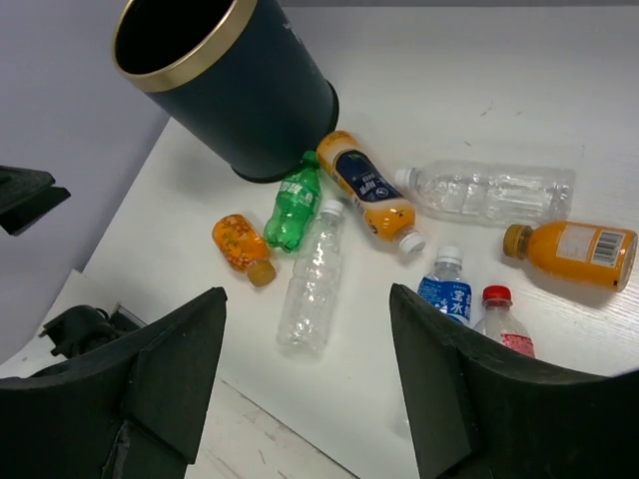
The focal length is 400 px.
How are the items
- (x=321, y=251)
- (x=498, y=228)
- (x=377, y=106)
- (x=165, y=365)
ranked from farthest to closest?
(x=377, y=106), (x=321, y=251), (x=498, y=228), (x=165, y=365)

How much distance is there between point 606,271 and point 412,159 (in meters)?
0.29

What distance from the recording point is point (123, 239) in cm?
79.1

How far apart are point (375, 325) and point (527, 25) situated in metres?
0.49

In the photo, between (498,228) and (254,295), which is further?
(254,295)

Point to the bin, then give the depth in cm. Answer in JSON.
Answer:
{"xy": [251, 100], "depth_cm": 51.8}

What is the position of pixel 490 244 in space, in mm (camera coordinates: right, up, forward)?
(210, -3, 488)

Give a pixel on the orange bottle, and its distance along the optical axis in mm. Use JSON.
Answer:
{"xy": [574, 252], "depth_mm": 388}

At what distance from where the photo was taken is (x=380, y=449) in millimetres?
461

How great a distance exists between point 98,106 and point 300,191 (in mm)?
490

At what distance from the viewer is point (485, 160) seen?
0.53 m

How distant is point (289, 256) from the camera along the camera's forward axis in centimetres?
60.7

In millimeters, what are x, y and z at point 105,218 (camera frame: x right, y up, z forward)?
(-472, 53, 856)

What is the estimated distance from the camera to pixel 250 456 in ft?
1.72

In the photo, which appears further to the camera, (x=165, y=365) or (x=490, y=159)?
(x=490, y=159)

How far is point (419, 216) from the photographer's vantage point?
541 mm

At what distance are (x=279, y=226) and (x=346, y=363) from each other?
0.21 metres

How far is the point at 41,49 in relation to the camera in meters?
0.67

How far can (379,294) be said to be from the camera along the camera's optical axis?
0.53m
